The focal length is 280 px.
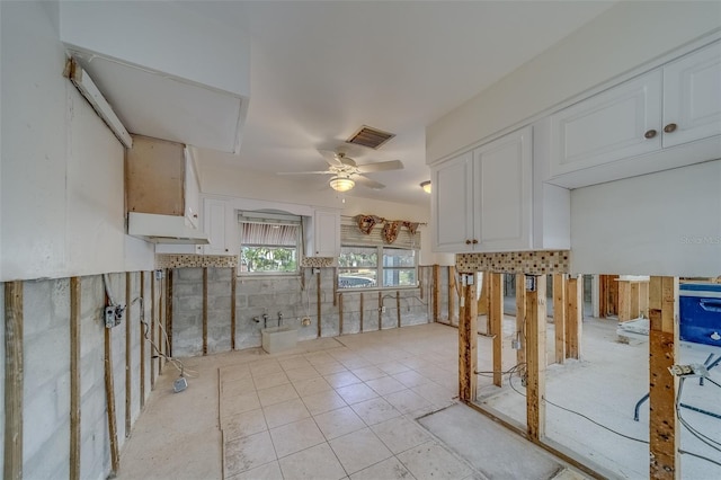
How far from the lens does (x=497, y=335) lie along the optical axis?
3.20m

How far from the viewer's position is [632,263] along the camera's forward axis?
1620 mm

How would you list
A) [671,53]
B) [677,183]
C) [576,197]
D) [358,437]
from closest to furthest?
[671,53], [677,183], [576,197], [358,437]

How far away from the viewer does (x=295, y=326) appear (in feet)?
16.0

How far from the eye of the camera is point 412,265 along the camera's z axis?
643cm

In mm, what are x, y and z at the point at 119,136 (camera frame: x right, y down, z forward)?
(-1554, -666, 1808)

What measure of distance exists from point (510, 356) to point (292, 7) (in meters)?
4.64

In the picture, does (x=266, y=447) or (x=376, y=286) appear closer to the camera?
(x=266, y=447)

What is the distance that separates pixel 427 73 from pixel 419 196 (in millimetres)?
3727

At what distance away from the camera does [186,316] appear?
13.5 feet

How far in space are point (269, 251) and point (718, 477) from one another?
516cm

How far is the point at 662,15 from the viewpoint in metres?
1.26

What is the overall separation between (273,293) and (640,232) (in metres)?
4.50

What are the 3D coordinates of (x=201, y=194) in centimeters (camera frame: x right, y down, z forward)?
(-224, -64, 394)

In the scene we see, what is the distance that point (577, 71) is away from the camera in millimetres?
1570

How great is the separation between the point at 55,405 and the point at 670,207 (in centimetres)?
317

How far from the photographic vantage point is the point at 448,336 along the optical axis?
520 cm

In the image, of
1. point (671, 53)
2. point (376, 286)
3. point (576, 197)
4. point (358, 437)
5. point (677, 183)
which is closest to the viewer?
point (671, 53)

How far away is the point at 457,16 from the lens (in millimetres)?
1507

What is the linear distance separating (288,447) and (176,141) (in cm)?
246

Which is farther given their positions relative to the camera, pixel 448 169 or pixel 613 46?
pixel 448 169

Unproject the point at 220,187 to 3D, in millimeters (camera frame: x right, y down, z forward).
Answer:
(-2035, -760, 4059)

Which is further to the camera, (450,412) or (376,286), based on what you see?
(376,286)
